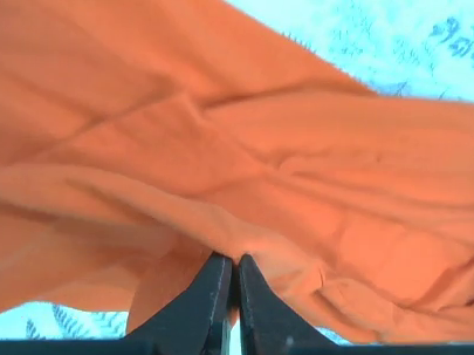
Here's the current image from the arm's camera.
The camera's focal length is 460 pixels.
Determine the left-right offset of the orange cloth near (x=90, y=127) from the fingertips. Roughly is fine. left by 0.07 metres
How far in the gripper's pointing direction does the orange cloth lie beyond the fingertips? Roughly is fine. 0.10 metres
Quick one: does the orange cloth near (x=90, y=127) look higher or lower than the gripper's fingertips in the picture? higher
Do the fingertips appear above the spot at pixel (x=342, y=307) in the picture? yes
